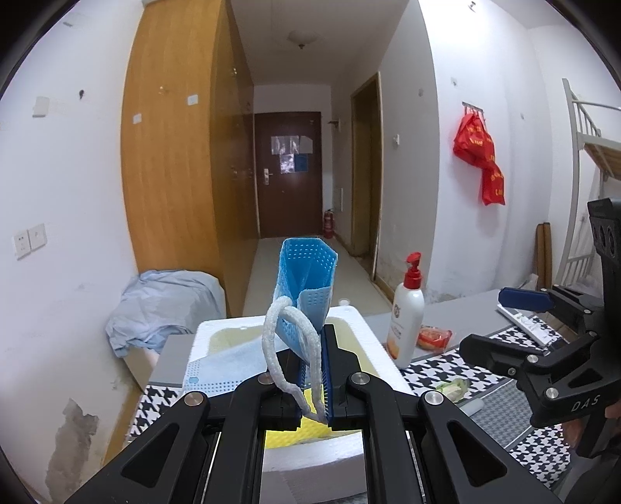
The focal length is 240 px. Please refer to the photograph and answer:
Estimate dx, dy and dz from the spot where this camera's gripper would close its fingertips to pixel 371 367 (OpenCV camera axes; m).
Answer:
(0.050, 0.048, 0.055)

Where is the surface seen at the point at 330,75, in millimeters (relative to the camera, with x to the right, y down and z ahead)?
(266, -2810, 2610)

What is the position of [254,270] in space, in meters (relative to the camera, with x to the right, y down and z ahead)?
(-0.656, 0.007, 2.653)

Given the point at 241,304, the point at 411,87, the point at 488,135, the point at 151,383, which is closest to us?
the point at 151,383

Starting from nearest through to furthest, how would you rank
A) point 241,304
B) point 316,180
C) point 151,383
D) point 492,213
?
point 151,383, point 492,213, point 241,304, point 316,180

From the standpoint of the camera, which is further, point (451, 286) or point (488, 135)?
point (451, 286)

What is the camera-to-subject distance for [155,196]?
108.0 centimetres

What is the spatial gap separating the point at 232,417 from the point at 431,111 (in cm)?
160.9

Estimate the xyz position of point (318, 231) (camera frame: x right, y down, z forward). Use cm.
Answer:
(10.5, -63.7, 391.9)

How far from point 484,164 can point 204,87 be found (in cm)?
166.3

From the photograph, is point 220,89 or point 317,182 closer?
point 220,89

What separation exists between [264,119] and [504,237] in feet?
11.378

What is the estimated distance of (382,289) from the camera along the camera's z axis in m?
2.134

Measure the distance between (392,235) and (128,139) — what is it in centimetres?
202.6

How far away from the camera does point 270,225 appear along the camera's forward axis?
3760mm

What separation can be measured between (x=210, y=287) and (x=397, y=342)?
1104 mm

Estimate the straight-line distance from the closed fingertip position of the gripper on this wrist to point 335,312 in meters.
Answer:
0.133

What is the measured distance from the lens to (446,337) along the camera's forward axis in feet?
1.305

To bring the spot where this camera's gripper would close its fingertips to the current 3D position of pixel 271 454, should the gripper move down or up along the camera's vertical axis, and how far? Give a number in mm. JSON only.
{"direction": "down", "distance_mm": 78}

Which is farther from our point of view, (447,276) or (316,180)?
(316,180)

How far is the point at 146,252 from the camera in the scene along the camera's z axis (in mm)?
1194

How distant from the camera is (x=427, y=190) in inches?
51.66

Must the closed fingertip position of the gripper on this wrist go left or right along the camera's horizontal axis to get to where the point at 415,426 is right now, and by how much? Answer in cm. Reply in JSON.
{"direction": "right", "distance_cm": 3.5}

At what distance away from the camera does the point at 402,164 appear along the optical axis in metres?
1.563

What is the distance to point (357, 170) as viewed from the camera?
8.365 ft

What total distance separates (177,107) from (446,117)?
151.2cm

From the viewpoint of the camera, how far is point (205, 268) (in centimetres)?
129.9
